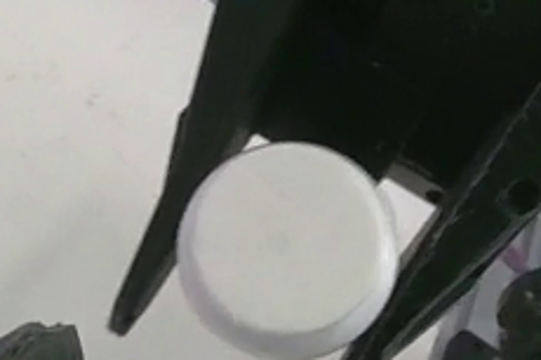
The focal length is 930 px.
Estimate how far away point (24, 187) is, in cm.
48.8
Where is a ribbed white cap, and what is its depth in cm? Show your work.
Pixel: (290, 252)
Edges: (192, 203), (387, 301)
Apparent span = √((387 - 192)² + (301 - 203)²) = 218 px
Actual span ≈ 4.6 cm
Depth = focal length · actual span / apparent span = 930 · 4.6 / 218 = 19.6 cm
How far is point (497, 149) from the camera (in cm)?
20.8
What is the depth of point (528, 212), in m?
0.21
